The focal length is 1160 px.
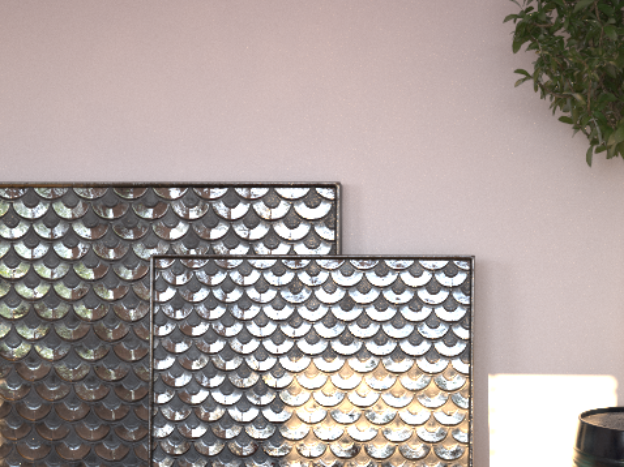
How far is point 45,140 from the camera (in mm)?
3886

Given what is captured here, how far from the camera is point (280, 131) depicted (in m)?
3.80

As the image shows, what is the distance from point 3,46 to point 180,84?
60cm

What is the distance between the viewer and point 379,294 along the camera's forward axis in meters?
3.61

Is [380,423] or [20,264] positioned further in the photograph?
[20,264]

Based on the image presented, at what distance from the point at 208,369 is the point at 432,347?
712 mm

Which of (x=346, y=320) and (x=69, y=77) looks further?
(x=69, y=77)

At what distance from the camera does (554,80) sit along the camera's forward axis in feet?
10.4

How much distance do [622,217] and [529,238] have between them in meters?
0.30

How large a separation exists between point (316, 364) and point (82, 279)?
82 centimetres

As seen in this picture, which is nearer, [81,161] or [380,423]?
[380,423]

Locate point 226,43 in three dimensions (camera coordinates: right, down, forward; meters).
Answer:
(-0.27, -0.61, 3.81)

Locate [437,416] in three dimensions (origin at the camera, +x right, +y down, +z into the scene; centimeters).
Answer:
(39, 57, 356)

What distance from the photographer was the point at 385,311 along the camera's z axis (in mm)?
3605

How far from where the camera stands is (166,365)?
3.66 meters

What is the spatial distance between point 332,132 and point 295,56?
0.27 metres

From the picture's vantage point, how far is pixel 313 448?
11.8ft

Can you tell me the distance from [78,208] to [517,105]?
145 centimetres

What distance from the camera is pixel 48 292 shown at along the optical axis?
380 centimetres

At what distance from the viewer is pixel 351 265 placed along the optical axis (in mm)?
3629

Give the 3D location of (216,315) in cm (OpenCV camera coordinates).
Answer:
(-30, 26, 366)
